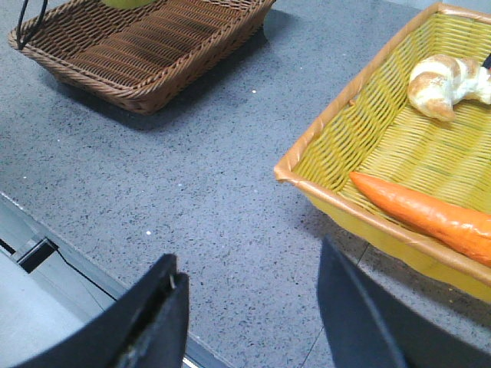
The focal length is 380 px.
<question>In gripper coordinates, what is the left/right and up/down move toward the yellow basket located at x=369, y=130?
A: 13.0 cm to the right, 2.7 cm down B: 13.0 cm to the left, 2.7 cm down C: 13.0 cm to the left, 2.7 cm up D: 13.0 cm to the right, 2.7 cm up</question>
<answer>A</answer>
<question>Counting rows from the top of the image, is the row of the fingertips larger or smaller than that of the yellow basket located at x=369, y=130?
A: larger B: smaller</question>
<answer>A</answer>
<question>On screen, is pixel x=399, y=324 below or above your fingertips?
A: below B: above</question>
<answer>A</answer>
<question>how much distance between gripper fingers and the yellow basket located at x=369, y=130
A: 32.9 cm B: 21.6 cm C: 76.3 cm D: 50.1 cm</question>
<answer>A</answer>
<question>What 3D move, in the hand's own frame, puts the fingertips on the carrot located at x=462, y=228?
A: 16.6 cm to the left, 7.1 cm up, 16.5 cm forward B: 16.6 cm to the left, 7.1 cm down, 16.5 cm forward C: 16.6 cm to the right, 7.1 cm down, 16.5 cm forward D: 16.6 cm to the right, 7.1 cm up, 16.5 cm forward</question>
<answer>C</answer>
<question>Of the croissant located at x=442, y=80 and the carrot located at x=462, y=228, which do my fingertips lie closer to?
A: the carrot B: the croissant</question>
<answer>A</answer>
